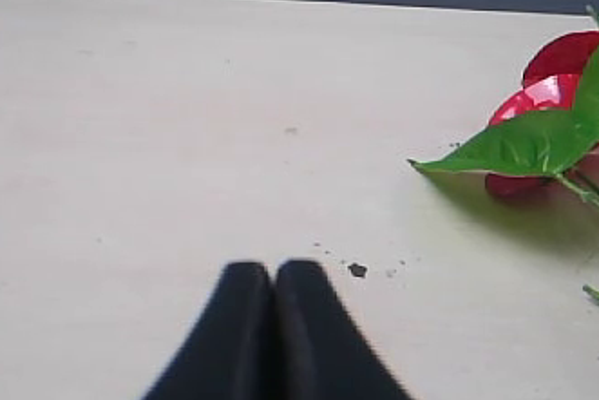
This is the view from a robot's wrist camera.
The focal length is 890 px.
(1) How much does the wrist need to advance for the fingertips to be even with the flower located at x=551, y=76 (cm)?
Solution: Roughly 36.0 cm.
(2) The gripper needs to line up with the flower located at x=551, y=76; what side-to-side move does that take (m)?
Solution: 0.157 m right.
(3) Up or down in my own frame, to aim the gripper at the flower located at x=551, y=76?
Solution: Down.
